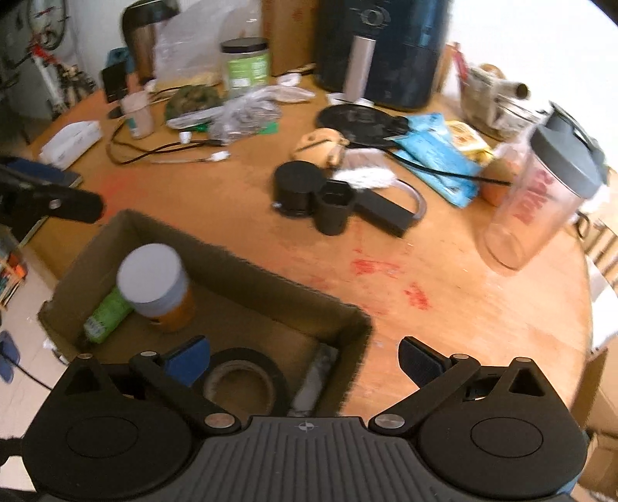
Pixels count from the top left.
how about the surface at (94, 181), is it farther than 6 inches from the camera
yes
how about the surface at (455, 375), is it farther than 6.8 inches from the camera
no
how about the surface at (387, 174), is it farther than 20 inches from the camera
no
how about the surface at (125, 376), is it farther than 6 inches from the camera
no
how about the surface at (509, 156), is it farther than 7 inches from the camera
yes
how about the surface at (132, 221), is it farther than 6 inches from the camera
yes
